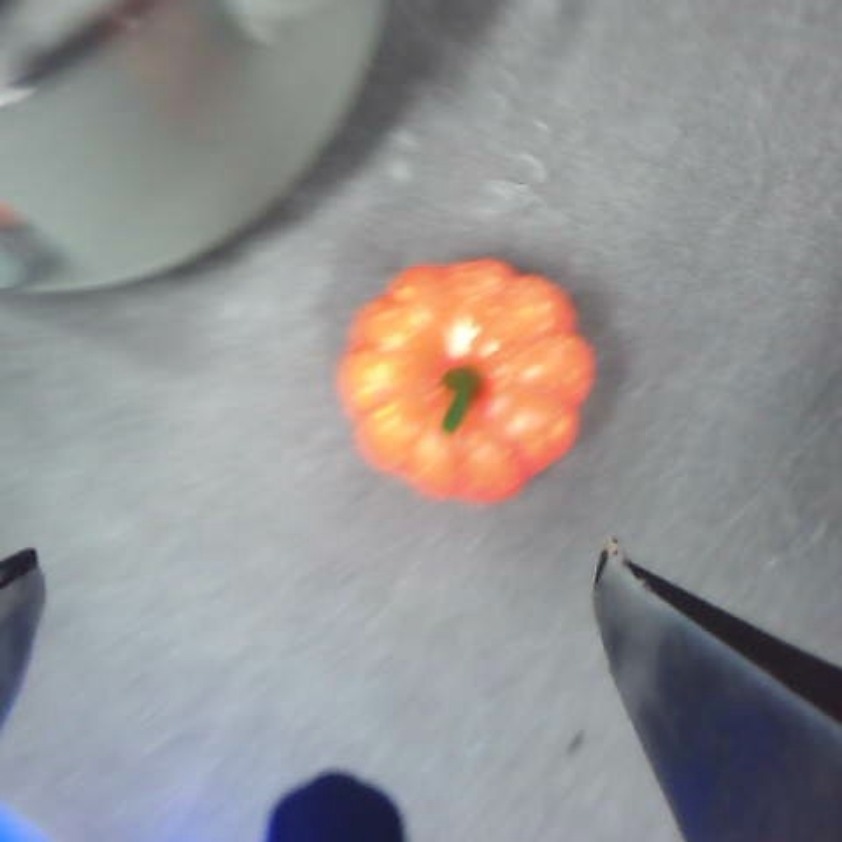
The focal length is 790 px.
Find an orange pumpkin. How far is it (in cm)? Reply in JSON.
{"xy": [467, 369], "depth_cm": 24.9}
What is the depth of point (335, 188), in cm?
32.4
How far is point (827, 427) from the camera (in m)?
0.27
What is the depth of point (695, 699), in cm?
8.6
